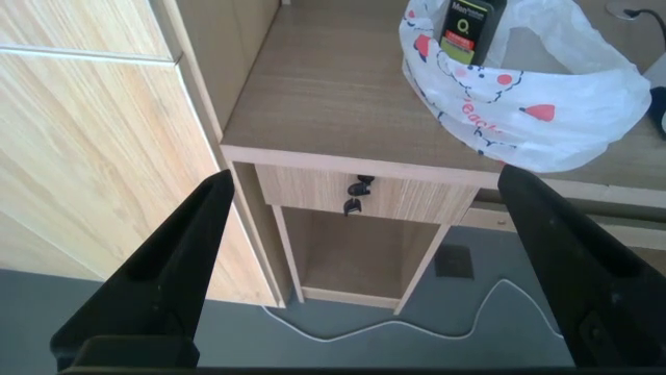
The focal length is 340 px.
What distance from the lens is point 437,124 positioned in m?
0.428

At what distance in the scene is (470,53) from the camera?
0.454 metres

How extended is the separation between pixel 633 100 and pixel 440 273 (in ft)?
2.711

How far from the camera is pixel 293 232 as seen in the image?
69.9cm

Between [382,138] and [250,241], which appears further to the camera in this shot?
[250,241]

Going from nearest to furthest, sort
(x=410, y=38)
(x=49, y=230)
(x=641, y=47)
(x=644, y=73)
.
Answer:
(x=410, y=38) → (x=644, y=73) → (x=641, y=47) → (x=49, y=230)

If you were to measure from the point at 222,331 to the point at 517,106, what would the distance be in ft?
3.028

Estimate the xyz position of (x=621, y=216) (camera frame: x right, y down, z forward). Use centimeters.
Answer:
(39.0, 1.8, 47.1)

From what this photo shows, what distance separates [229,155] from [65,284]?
3.133ft

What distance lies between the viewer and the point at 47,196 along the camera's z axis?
1.767 feet

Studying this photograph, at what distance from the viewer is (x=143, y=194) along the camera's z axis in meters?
0.506

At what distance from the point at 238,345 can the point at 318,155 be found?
0.748m

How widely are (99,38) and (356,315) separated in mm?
894

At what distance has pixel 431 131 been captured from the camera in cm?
42.1

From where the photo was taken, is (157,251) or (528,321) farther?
(528,321)

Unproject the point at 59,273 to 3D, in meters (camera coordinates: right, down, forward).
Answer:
(-0.709, 0.181, 0.878)

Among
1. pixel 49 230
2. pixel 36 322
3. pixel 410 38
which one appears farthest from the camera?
pixel 36 322

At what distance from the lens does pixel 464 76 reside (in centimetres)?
31.8

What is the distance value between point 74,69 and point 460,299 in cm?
103.9

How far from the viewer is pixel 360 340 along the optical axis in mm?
970

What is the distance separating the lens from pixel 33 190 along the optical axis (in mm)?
528

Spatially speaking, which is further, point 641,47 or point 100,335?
point 641,47

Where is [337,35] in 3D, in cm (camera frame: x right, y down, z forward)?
(0.3, -25.8, 53.1)
